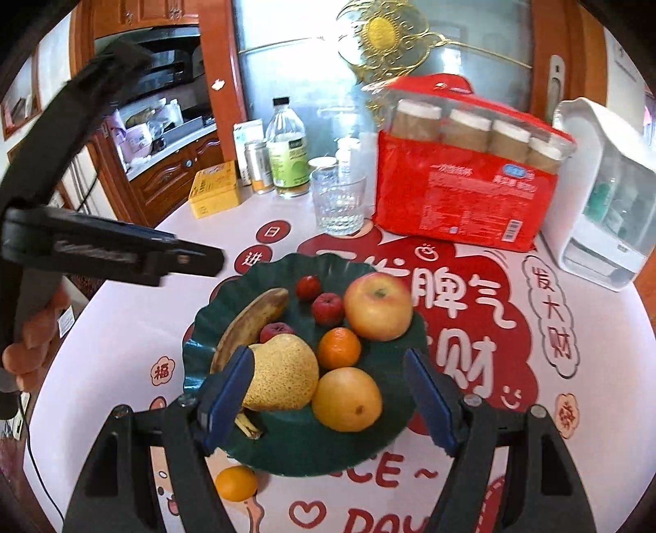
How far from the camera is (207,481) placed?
0.04m

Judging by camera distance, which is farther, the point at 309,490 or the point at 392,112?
the point at 392,112

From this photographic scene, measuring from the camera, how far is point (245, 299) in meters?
0.28

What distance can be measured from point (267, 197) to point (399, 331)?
1.285ft

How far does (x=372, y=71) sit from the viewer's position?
0.34 metres

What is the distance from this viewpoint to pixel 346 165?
0.42 m

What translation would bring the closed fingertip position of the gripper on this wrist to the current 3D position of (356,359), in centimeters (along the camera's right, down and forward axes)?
(2.2, 2.9, 7.6)

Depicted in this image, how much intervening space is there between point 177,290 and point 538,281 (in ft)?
1.78

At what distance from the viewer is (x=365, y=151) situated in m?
0.36

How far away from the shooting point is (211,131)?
128.7 cm

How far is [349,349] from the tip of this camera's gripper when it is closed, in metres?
0.08

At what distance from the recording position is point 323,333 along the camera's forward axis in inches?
9.89

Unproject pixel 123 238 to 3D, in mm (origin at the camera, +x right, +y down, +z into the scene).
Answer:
(-82, -18, 74)

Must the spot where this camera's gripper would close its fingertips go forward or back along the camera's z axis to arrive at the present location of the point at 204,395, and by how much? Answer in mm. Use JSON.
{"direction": "back", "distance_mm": 53}

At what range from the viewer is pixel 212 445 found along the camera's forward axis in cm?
6.1

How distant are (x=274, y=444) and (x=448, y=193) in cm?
34.2

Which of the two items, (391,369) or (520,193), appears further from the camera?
(520,193)

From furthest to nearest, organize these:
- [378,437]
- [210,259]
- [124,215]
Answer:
[124,215], [378,437], [210,259]

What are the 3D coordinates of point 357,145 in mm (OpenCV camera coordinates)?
(47, -229, 374)

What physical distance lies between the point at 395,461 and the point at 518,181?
35.6 cm

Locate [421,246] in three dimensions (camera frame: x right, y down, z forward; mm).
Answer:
(137, -53, 350)

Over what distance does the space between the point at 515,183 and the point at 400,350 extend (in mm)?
268

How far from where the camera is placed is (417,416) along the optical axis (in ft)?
0.64

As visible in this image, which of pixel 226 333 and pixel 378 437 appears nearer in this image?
pixel 378 437

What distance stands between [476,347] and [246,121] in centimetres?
61.1

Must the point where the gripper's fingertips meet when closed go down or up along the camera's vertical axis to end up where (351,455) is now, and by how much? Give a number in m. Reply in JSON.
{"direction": "down", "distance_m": 0.095}

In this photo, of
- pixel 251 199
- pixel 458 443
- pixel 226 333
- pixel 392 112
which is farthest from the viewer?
pixel 251 199
